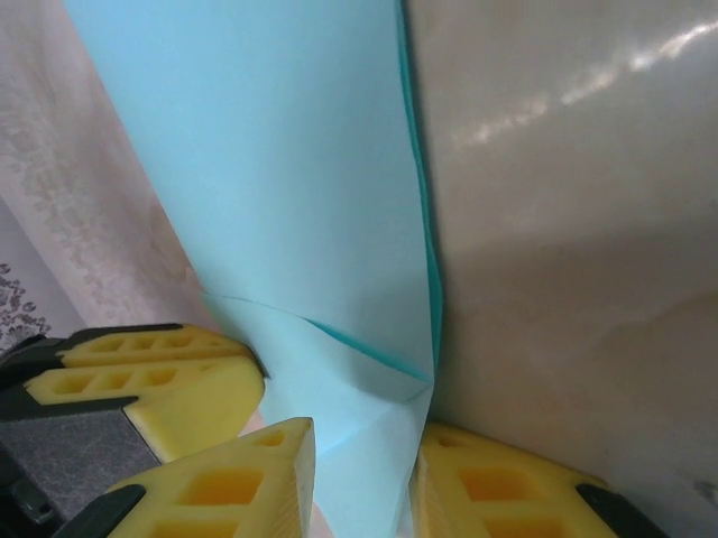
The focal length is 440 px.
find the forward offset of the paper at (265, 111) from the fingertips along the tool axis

0.5 inches.

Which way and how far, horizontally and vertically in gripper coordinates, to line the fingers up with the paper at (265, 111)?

Left 0.7 inches; up 2.5 inches.

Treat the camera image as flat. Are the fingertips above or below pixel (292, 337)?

Below.

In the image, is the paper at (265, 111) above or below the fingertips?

Above.

